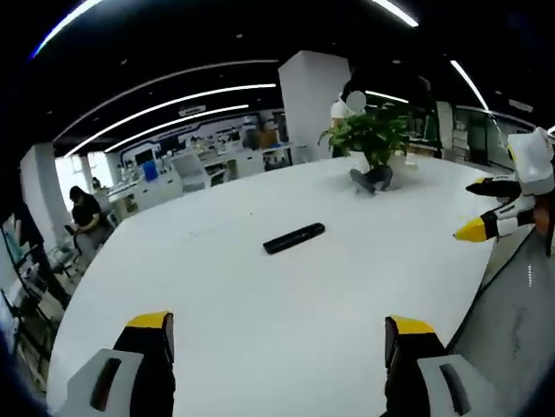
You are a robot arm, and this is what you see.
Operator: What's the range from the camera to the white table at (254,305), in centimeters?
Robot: 27.2 cm
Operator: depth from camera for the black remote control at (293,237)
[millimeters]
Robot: 415 mm
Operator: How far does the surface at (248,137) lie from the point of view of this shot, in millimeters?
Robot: 3021 mm
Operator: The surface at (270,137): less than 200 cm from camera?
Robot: No
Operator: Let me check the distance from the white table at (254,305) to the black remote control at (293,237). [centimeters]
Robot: 18.2 cm
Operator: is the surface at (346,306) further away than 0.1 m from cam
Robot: Yes
